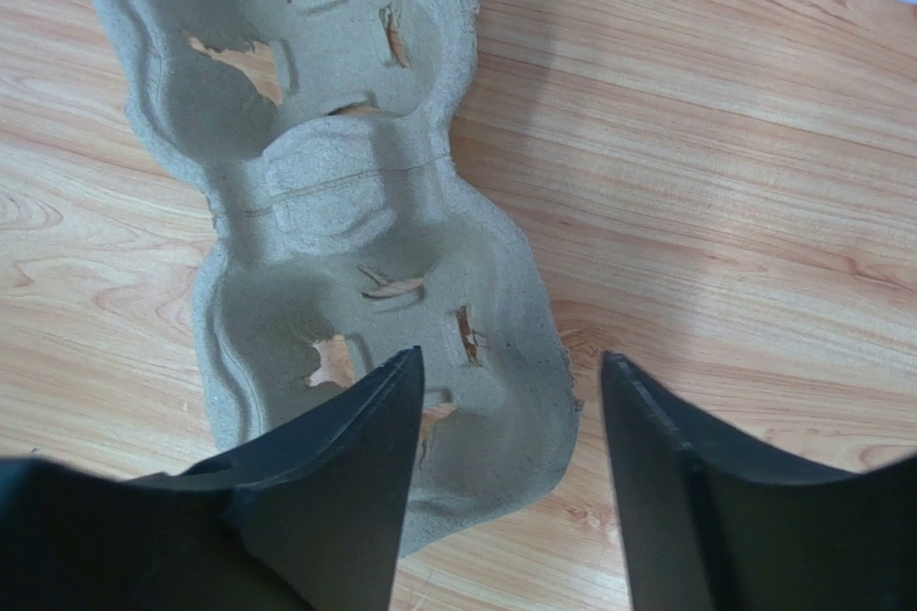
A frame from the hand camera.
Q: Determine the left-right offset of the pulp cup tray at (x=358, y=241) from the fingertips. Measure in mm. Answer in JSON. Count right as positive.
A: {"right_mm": -43}
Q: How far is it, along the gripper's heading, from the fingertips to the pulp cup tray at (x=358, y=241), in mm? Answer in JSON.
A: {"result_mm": 31}
